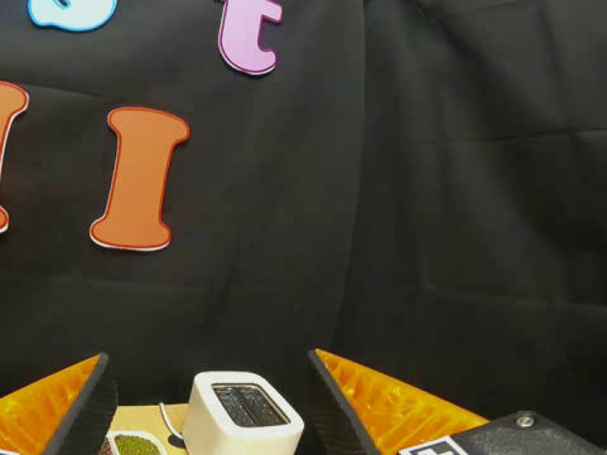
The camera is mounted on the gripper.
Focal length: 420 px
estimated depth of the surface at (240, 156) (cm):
72.9
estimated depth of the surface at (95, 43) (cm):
53.3
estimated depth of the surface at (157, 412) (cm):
64.5
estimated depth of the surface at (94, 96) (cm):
55.0
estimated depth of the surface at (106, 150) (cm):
58.1
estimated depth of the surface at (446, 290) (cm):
77.8
